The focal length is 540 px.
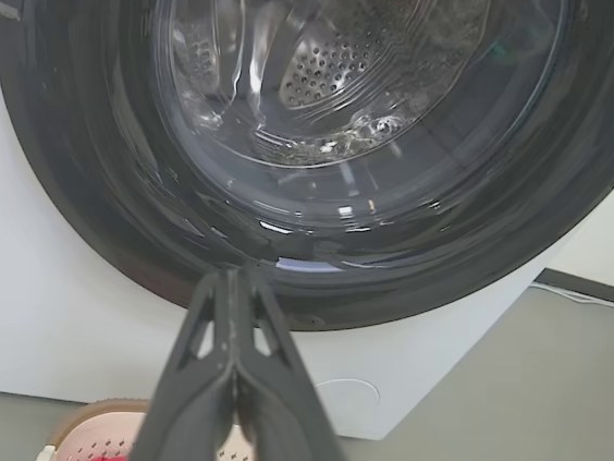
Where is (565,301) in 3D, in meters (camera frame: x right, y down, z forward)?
(0.565, 0.157, 1.281)

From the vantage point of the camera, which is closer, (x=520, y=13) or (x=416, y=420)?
(x=520, y=13)

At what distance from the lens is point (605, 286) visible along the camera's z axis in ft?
4.367

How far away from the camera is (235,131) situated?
434mm

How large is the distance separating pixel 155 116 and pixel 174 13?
7.5cm

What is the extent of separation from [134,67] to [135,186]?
9.1cm

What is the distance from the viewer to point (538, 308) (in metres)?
1.201

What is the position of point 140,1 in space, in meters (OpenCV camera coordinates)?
(-0.111, -0.152, 0.339)

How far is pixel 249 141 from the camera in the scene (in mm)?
443

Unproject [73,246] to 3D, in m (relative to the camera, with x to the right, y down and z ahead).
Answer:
(-0.207, 0.015, 0.450)

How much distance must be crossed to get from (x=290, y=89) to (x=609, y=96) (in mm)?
239

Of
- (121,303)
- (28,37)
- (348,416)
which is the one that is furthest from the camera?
(348,416)

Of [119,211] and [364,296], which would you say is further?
[364,296]

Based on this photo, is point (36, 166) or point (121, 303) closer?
point (36, 166)

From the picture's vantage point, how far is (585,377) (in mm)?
1076

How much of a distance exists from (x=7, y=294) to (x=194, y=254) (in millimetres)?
189

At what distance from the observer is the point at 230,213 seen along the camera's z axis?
444 millimetres

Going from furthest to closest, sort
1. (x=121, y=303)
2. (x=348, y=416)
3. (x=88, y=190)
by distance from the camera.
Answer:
(x=348, y=416) > (x=121, y=303) > (x=88, y=190)

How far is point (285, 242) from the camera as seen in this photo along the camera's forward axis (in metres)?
0.467

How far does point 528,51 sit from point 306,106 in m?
0.176

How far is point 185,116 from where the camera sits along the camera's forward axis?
0.405 m

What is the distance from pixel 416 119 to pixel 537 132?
3.71 inches

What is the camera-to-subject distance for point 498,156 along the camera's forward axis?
0.469 metres
